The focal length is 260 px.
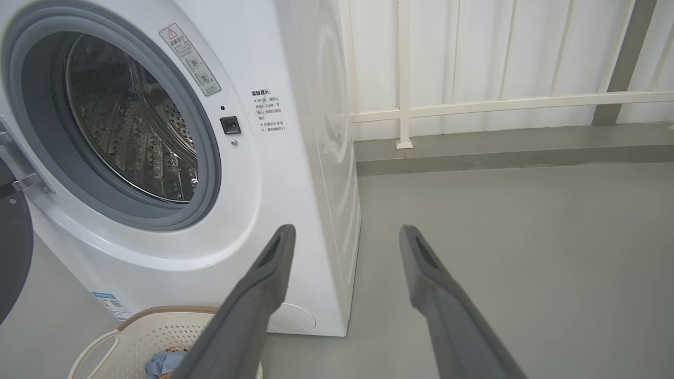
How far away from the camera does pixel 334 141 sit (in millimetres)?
454

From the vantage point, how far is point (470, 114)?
1122 mm

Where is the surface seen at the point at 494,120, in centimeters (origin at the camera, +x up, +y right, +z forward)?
(29.5, 67.2, 112.1)

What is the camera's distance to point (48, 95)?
1.239ft

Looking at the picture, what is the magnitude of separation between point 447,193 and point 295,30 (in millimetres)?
784

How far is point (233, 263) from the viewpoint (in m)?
0.435

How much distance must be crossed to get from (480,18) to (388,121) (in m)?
0.476

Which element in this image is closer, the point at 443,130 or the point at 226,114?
the point at 226,114

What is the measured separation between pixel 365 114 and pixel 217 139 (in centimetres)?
80.3

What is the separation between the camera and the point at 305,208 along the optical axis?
13.89 inches

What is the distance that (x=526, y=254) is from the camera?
2.104 feet

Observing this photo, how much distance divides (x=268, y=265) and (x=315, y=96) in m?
0.306

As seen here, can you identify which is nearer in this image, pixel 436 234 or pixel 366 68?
pixel 436 234

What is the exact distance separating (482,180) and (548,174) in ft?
0.747

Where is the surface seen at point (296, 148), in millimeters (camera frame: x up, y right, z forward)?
(48, -47, 308)

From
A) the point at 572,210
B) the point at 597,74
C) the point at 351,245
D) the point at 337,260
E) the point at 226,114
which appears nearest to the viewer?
the point at 226,114

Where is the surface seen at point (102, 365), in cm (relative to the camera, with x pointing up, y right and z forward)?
(-30.1, -40.0, 42.8)

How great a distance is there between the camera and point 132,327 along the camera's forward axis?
0.484 m

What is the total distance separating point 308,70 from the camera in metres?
0.321

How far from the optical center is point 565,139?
990 mm

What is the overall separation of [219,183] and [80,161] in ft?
0.920

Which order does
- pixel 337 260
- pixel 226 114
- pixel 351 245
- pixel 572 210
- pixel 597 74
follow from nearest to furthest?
pixel 226 114 < pixel 337 260 < pixel 351 245 < pixel 572 210 < pixel 597 74
